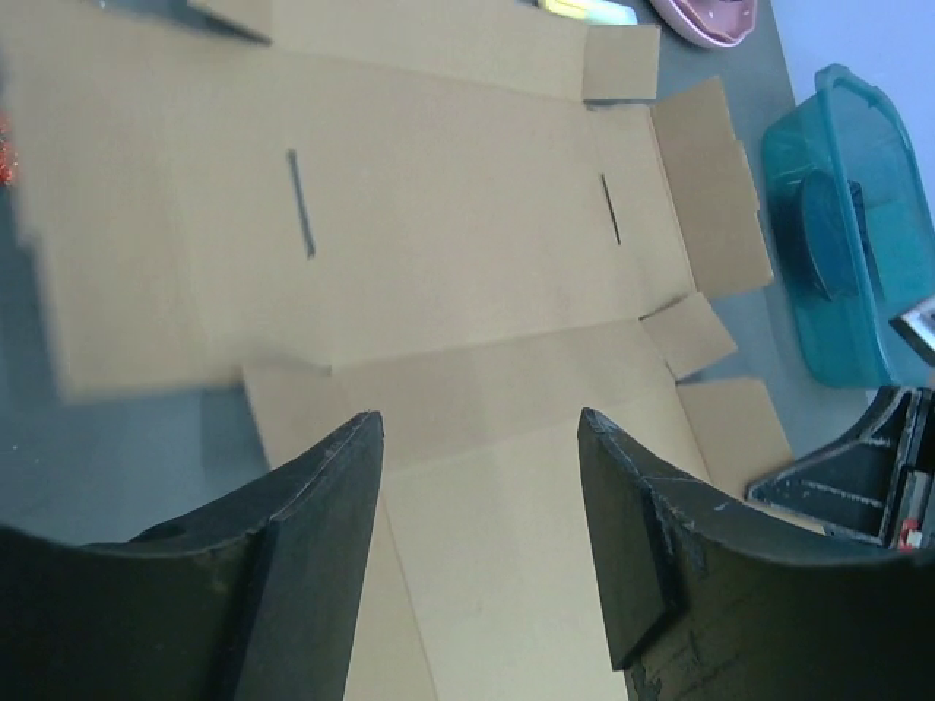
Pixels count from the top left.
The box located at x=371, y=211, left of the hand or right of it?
I'd say left.
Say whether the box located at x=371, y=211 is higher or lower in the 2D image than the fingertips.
The box located at x=371, y=211 is higher in the 2D image.
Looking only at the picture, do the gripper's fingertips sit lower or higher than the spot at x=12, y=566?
In the picture, the gripper's fingertips appear higher than the spot at x=12, y=566.
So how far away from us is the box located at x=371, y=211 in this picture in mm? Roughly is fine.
It's 328 mm away.
